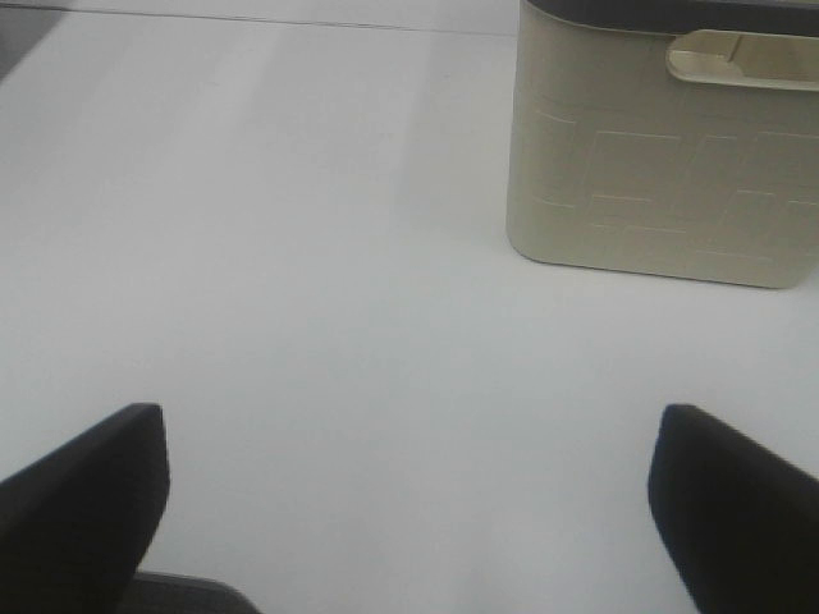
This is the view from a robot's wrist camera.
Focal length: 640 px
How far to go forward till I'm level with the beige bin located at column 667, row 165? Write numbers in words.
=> Twenty-seven centimetres
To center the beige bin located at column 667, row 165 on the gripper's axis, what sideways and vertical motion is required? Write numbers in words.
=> Right sixteen centimetres and up zero centimetres
